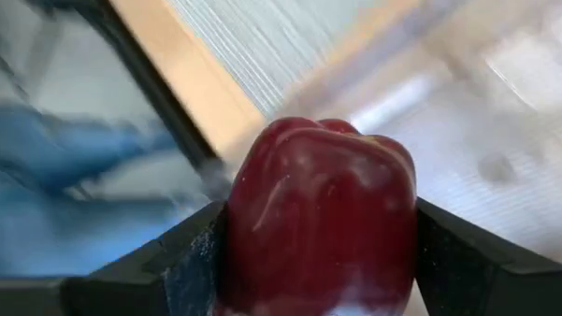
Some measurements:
> point (321, 78) further from lens than point (499, 11)
yes
> Say the depth of point (519, 193). Answer in cm. Digits only.
16.6
> Between the dark-red apple at pixel (318, 222) and point (78, 13), which is nearer the lens?
dark-red apple at pixel (318, 222)
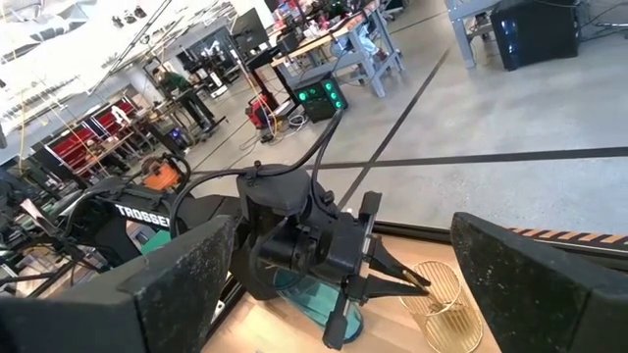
> point (185, 101) further from lens than point (349, 163)
yes
> Say the depth of point (470, 253). Answer in cm. Digits only.
9.9
> Between point (555, 36) and point (549, 320), which is nearer the lens?
point (549, 320)
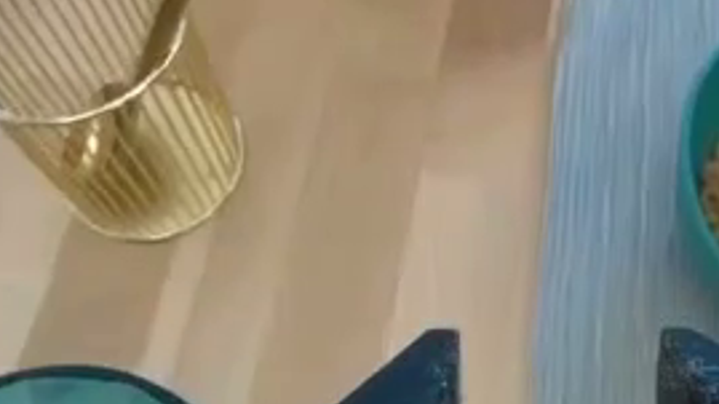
> point (664, 30) further from lens than point (610, 394)
yes
> Say the depth of point (295, 49). Answer in cm. Digits only.
41.6
